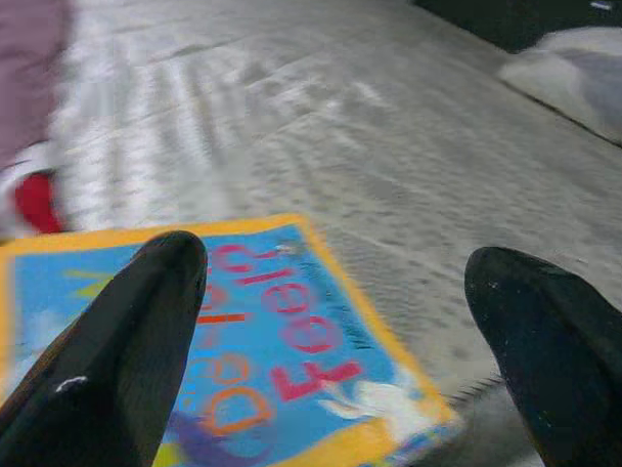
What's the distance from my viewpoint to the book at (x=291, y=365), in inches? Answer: The book at (x=291, y=365) sits about 8 inches away.
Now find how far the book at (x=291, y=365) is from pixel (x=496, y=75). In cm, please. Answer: Just about 93 centimeters.
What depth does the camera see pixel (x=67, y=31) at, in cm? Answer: About 48 centimeters from the camera.
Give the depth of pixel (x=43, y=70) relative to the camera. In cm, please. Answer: 38 centimeters.
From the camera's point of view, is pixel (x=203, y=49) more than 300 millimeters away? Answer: Yes.
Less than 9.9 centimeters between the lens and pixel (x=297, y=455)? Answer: No.
